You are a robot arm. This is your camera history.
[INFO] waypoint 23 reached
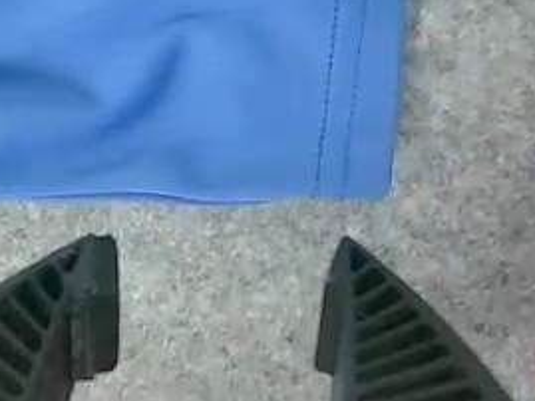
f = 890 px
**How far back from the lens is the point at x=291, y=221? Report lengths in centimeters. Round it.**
Approx. 26 centimetres

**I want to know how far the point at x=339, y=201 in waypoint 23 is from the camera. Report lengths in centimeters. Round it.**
Approx. 26 centimetres

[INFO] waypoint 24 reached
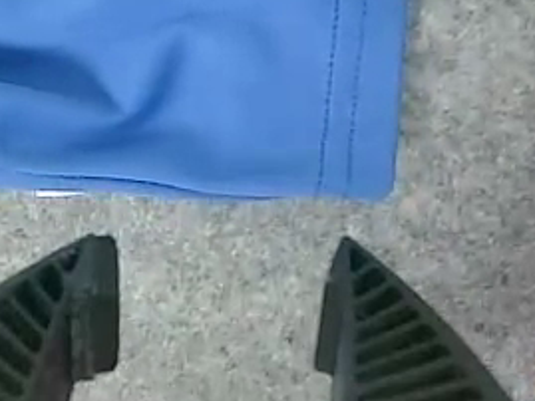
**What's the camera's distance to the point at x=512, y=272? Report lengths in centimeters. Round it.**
Approx. 27 centimetres

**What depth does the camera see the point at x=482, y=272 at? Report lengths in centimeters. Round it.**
Approx. 27 centimetres

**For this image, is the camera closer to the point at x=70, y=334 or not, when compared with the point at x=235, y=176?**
Yes

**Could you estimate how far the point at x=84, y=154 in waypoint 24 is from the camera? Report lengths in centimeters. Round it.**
Approx. 24 centimetres

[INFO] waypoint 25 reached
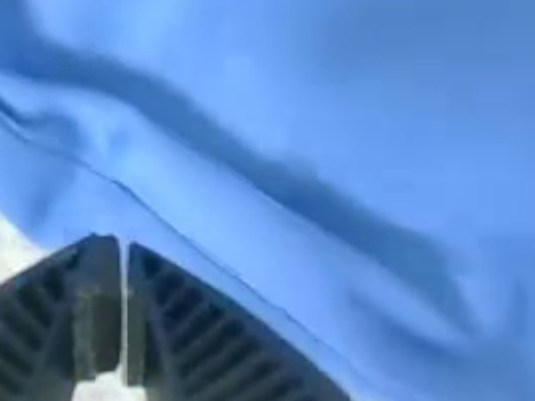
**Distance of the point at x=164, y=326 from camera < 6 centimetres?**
No

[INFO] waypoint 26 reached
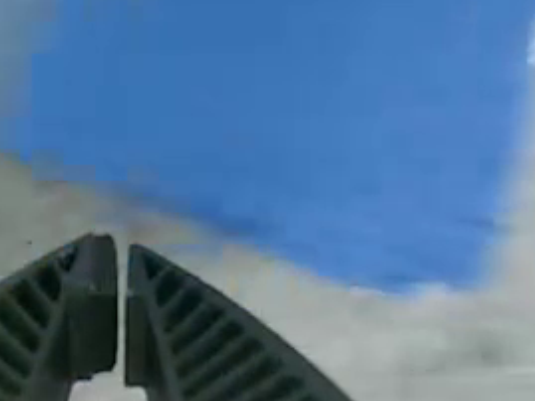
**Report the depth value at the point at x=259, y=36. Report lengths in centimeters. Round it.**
Approx. 28 centimetres

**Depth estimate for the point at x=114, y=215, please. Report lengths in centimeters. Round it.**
Approx. 28 centimetres

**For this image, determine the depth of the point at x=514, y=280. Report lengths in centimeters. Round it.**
Approx. 33 centimetres

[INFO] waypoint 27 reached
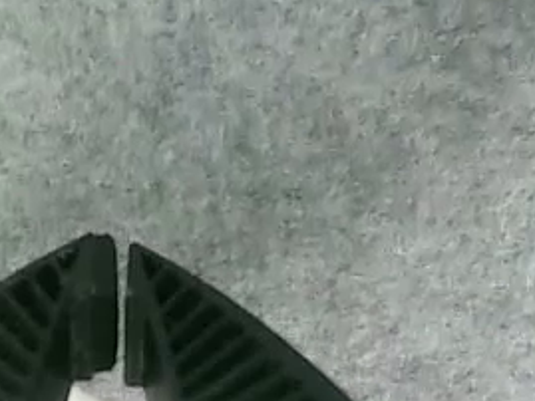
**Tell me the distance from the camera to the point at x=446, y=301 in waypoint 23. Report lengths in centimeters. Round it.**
Approx. 27 centimetres

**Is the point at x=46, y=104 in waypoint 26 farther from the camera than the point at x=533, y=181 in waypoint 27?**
Yes

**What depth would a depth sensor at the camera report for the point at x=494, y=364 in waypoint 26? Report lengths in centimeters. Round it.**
Approx. 33 centimetres

